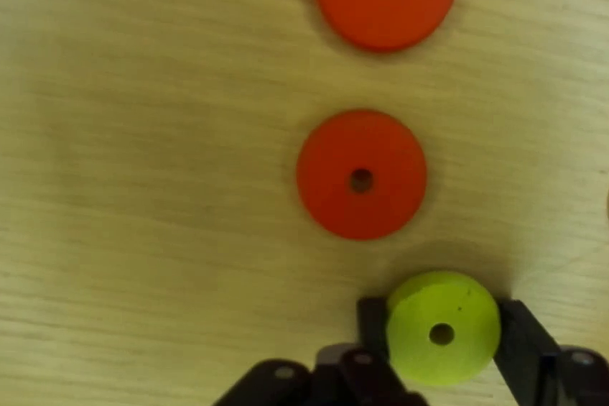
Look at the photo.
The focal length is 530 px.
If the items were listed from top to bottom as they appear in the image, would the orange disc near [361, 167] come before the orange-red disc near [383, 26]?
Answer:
No
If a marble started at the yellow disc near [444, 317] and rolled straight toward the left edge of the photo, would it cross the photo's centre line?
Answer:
Yes
